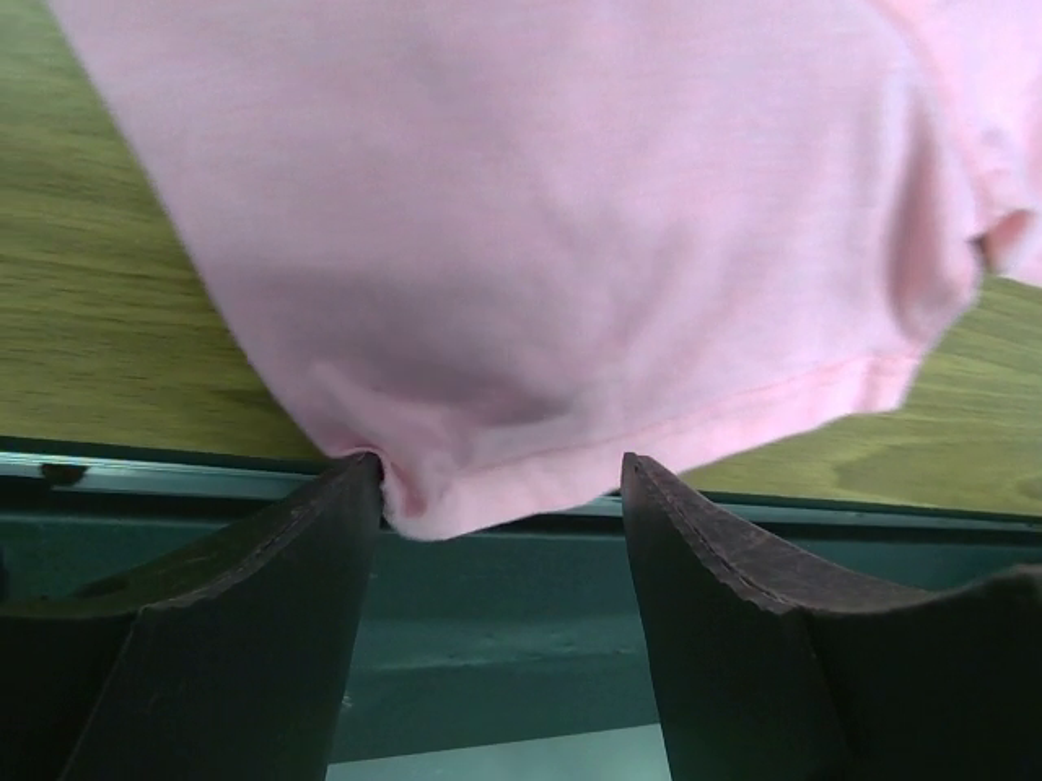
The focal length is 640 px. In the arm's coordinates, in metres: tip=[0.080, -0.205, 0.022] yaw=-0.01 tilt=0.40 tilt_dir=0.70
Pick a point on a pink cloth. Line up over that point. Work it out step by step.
Pink cloth: at (515, 243)
Where the gripper would land: (484, 431)
Error right in the image ≈ 0.007 m
Error up in the image ≈ 0.050 m
Image right, in the arm's axes = (cos(yaw), sin(yaw)) = (cos(-0.01), sin(-0.01)) = (1.000, -0.010)
Image up, in the arm's axes = (-sin(yaw), cos(yaw)) = (0.010, 1.000)
Move = error right · image right + error up · image up = 0.007 · (1.000, -0.010) + 0.050 · (0.010, 1.000) = (0.007, 0.050) m
Goal = tip + move = (0.080, -0.205) + (0.007, 0.050) = (0.087, -0.155) m
Length of the move = √(0.007² + 0.050²) = 0.050 m
Already lined up (within 0.02 m)? 0.050 ≥ 0.02, so no
